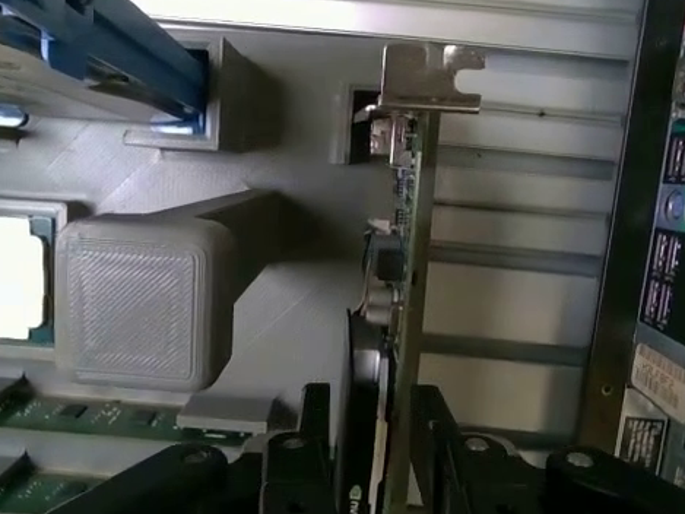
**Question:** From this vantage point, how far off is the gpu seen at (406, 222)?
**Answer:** 0.162 metres.

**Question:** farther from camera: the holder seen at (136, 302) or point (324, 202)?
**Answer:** Point (324, 202).

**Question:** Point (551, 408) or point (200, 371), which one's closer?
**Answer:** Point (200, 371).

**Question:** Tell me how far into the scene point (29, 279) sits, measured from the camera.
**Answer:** 0.225 metres.

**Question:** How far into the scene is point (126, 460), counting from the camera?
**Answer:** 0.249 metres.

